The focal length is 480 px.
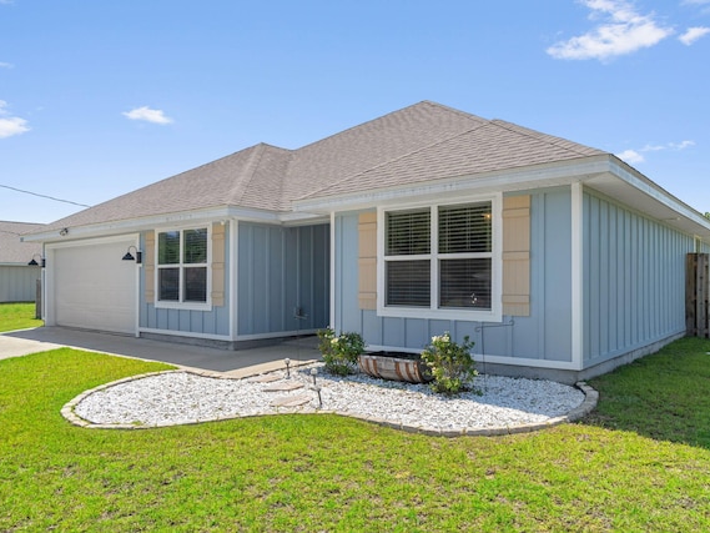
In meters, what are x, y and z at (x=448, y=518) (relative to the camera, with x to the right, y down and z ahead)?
(0.54, 1.45, 2.77)

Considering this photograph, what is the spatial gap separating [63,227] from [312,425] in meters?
10.9

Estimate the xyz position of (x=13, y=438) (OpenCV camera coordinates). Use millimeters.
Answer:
(-2986, 1503, 4254)

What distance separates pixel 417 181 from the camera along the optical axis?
6.52 m

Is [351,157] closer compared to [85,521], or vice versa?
[85,521]

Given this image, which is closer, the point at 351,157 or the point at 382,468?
the point at 382,468

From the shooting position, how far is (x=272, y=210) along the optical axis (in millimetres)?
9421

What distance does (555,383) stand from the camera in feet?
19.2

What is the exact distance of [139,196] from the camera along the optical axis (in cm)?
1275

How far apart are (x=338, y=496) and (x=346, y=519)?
0.30 metres

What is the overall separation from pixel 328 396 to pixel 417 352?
6.05 feet

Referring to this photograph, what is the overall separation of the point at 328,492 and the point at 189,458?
125cm

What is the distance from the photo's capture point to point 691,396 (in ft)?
17.7

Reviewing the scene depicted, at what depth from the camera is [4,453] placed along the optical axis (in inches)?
154

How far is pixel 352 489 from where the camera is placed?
315cm

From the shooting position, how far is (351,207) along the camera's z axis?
756 centimetres

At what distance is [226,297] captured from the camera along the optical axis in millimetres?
9312

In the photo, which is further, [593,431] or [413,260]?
[413,260]

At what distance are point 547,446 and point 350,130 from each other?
10.4 metres

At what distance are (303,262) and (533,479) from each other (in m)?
7.76

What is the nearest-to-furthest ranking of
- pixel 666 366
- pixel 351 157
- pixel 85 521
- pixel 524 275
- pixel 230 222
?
pixel 85 521 → pixel 524 275 → pixel 666 366 → pixel 230 222 → pixel 351 157

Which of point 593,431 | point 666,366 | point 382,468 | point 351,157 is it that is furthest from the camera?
point 351,157

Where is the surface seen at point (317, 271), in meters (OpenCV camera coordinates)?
(-0.83, 0.11, 10.76)
